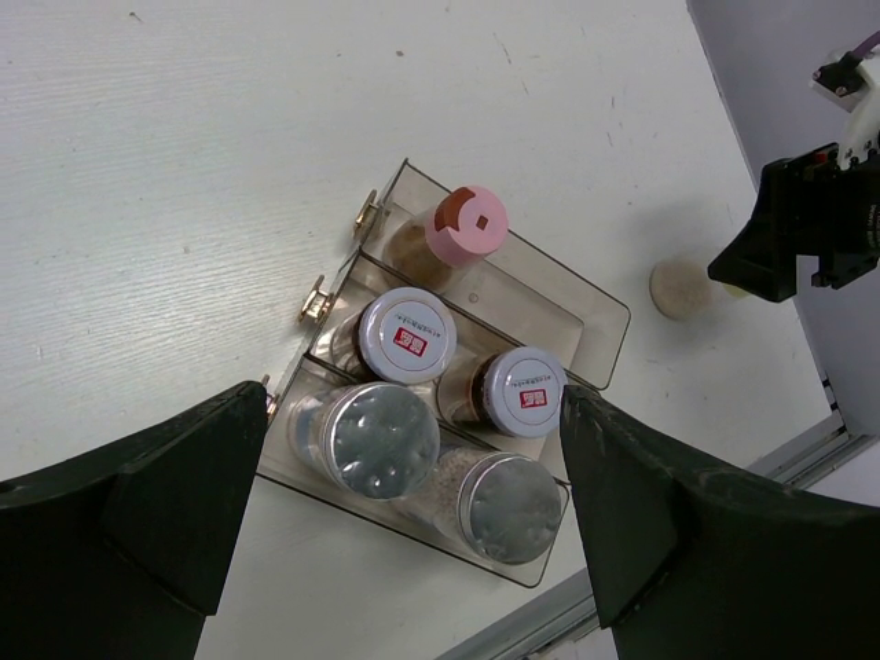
**Question:** What lateral offset separates the silver-capped jar seen at (371, 436) from the gripper's fingertips?
A) left: 23 mm B) right: 23 mm
**Answer:** A

**Question:** how far forward must the claw go to be level with the silver-capped jar seen at (371, 436)
A) 46 mm B) 11 mm C) 18 mm D) 29 mm
**Answer:** A

